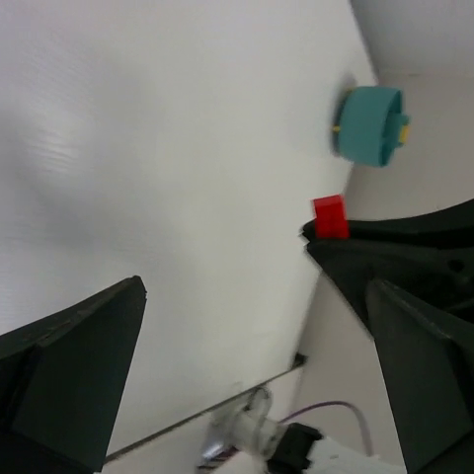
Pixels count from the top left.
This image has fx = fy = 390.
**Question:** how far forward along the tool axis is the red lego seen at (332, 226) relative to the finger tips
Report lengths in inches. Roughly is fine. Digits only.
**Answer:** 2

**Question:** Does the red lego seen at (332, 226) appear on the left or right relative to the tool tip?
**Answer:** right

